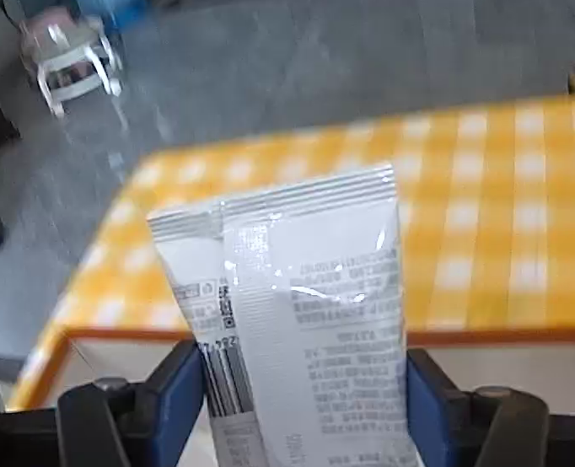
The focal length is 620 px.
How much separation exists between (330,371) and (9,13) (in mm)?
2354

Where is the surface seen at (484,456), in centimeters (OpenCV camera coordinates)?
(2.5, 2.9, 7.6)

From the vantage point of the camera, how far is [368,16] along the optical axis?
1779mm

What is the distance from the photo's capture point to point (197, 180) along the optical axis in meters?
0.62

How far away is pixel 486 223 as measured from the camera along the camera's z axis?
478 mm

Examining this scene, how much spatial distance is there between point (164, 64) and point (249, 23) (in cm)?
30.6

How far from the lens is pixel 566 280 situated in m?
0.42

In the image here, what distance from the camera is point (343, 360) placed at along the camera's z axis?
0.12 meters

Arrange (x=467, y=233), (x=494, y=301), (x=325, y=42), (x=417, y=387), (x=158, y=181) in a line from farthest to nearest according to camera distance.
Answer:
1. (x=325, y=42)
2. (x=158, y=181)
3. (x=467, y=233)
4. (x=494, y=301)
5. (x=417, y=387)

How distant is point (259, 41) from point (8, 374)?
119.9 centimetres

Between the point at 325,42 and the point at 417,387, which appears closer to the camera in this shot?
the point at 417,387

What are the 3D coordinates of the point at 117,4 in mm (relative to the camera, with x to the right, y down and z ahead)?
(-625, -831, 2152)

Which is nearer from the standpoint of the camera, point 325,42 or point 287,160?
point 287,160

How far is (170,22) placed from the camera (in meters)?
2.13

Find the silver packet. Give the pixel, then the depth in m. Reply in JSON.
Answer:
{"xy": [303, 318], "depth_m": 0.123}

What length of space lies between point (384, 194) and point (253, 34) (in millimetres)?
1846

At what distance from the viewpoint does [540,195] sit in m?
0.48

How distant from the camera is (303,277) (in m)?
0.12
